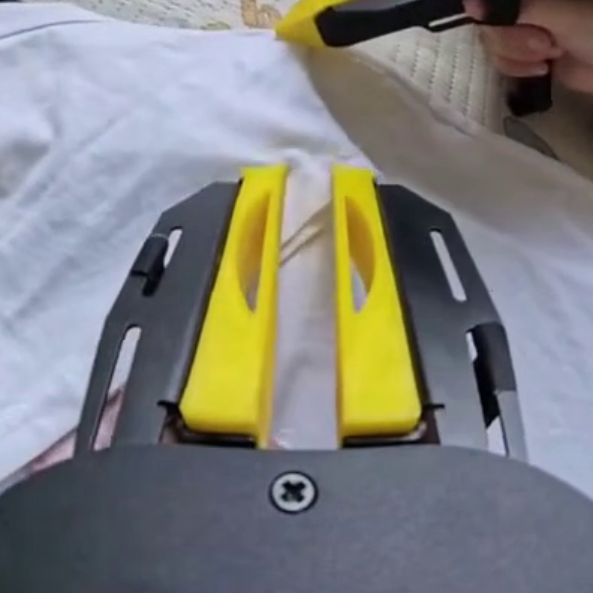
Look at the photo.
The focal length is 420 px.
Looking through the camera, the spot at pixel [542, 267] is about 0.271 m away.
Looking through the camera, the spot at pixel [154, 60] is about 0.223 m away.
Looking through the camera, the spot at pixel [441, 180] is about 0.266 m away.
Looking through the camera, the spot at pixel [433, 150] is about 0.270 m away.
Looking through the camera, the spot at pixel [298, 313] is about 0.229 m away.
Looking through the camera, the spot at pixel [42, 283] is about 0.204 m away.
